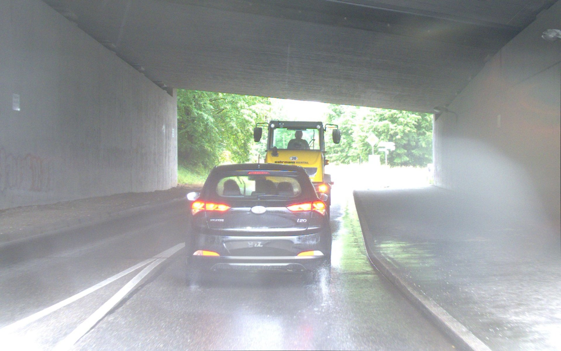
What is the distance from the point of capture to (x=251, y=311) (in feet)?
35.8

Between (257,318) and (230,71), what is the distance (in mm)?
34436

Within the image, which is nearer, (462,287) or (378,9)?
(462,287)

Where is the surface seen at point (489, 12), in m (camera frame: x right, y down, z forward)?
(6.35, -4.75, 30.10)

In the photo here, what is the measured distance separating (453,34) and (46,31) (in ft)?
48.3

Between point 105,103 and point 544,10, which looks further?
point 105,103

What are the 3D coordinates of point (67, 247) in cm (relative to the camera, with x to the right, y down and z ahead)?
(-368, 131, 1751)

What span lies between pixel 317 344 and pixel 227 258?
54.5 inches

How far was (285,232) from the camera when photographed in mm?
11083

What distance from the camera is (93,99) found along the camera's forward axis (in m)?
33.2

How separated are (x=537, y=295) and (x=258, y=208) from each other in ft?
10.2

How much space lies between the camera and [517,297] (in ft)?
33.5

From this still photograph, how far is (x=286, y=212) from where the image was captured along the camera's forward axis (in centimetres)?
1105

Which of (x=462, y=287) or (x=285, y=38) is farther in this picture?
(x=285, y=38)

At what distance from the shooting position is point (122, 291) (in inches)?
452

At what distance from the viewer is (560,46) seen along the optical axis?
1027 inches

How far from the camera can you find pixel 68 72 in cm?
3037

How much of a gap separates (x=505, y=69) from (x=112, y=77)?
13.9 metres

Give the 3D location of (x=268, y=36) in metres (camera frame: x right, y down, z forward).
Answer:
(-0.38, -4.81, 35.90)

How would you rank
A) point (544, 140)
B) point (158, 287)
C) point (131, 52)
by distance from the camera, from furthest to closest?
point (131, 52), point (544, 140), point (158, 287)

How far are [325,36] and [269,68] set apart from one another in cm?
835

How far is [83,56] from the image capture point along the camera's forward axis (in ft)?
105

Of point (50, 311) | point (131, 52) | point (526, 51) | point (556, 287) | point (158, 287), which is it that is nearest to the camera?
point (50, 311)
